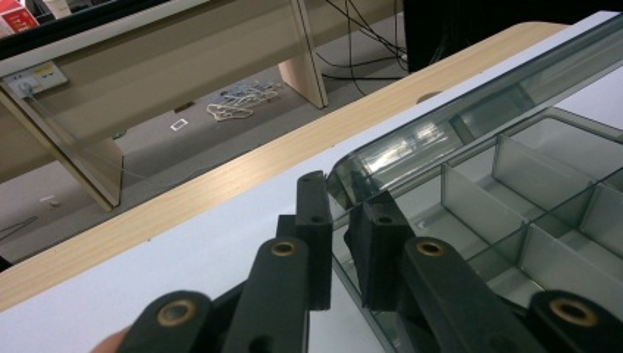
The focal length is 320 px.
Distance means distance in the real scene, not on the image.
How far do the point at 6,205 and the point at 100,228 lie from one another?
2.144 meters

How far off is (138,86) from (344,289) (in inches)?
57.48

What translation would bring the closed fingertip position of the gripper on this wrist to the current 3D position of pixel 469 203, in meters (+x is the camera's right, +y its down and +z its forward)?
(0.093, 0.010, 0.093)

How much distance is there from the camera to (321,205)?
0.087 meters

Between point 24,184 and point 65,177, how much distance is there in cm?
31.6

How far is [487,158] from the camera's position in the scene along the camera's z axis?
0.767ft

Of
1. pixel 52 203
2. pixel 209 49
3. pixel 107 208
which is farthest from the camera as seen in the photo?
pixel 52 203

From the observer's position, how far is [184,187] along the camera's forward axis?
38.6 cm

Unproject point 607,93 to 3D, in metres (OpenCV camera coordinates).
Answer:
(0.274, -0.077, 0.293)

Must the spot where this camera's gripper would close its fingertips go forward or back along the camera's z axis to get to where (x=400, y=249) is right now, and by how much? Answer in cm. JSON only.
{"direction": "back", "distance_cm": 3.8}

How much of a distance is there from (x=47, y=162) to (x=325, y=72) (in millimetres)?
1591

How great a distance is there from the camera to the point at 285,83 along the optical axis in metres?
2.222

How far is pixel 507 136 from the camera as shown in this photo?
0.754 feet

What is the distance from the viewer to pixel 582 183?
0.592ft

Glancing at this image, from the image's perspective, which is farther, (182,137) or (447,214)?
(182,137)

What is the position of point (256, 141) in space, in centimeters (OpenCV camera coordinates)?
(-29.9, -19.0, 173.7)

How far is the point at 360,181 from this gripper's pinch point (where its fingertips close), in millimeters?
24

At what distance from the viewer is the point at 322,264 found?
7.9 centimetres

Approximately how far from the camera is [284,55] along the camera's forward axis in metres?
1.591

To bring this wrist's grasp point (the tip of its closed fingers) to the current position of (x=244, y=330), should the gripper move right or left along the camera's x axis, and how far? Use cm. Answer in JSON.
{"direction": "left", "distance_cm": 2.0}

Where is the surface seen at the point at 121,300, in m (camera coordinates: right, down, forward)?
(-0.151, 0.099, 0.252)

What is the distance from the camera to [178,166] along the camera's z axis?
173.5 cm

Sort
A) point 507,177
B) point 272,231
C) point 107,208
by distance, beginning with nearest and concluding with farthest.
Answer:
point 507,177, point 272,231, point 107,208

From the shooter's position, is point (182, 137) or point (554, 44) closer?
point (554, 44)

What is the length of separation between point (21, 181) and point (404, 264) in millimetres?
2732

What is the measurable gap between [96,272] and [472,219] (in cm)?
31.4
